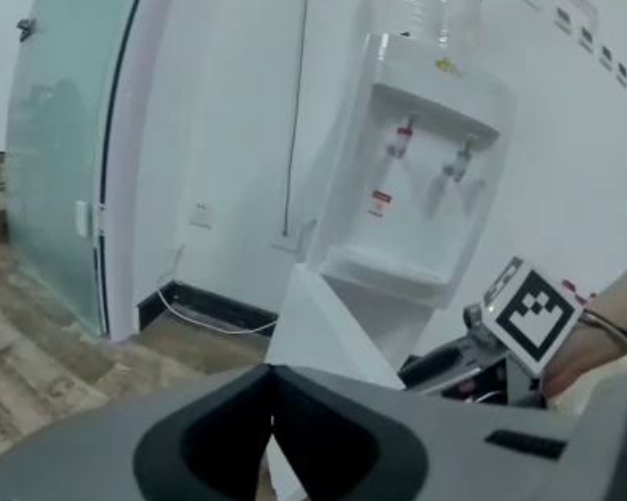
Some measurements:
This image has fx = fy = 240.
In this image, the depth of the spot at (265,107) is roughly 60.7cm.
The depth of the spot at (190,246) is 74.1cm.
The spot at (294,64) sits 57.2cm from the camera.
